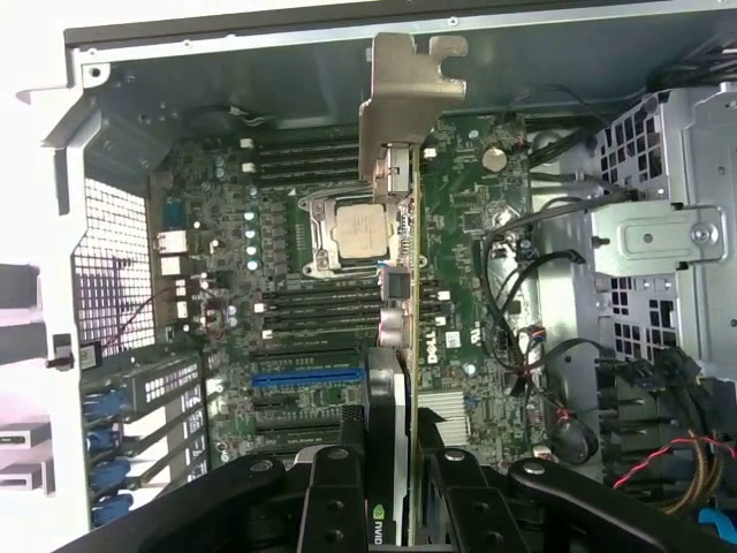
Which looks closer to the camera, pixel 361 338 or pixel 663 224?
pixel 663 224

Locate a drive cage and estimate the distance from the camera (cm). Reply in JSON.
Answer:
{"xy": [656, 242], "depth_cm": 29.2}

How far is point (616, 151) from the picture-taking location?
13.98 inches

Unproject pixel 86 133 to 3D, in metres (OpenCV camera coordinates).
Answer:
(-0.156, -0.082, 0.249)

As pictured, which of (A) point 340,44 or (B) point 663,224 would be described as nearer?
(A) point 340,44

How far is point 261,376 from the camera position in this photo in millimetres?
376

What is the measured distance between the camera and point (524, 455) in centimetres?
37.3

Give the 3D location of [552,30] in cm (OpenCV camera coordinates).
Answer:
(9.8, -13.4, 23.9)

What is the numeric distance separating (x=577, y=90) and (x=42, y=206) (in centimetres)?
37.0

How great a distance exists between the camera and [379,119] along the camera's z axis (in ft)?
0.410

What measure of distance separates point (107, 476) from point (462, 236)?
0.297 meters

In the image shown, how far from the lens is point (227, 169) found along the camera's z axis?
381 mm

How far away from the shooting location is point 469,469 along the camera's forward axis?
0.099m

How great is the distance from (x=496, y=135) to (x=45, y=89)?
31.1 centimetres

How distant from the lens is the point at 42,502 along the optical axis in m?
0.401

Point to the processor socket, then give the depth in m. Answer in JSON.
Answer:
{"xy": [351, 230], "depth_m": 0.371}

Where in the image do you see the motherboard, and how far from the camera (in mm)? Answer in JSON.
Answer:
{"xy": [289, 312], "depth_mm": 377}

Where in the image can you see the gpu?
(397, 300)

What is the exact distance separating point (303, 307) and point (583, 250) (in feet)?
0.790

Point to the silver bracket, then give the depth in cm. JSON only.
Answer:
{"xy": [403, 104], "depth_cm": 11.8}

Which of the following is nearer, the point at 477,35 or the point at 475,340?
the point at 477,35

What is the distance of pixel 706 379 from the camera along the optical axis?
11.29 inches
